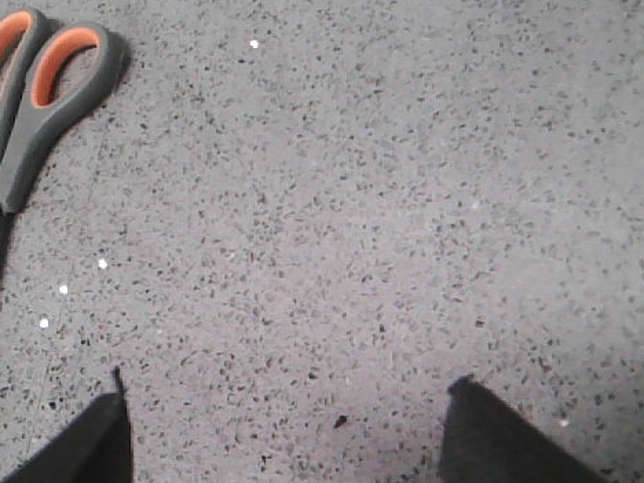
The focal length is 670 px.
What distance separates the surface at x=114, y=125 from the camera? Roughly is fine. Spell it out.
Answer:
twelve inches
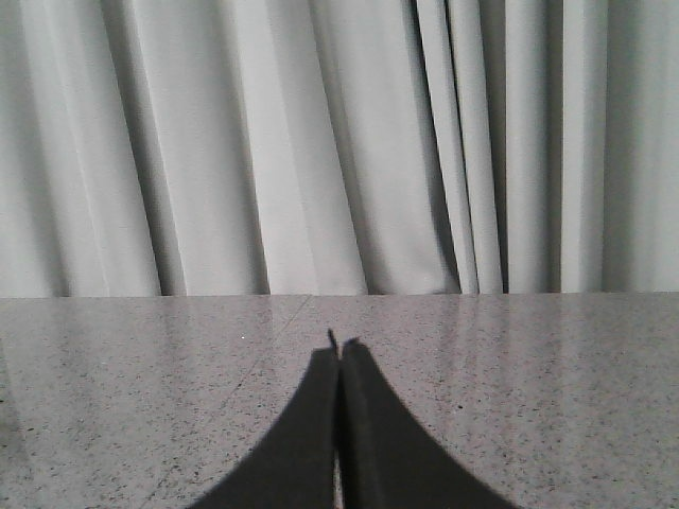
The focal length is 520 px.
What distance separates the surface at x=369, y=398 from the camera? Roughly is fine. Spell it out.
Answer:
three inches
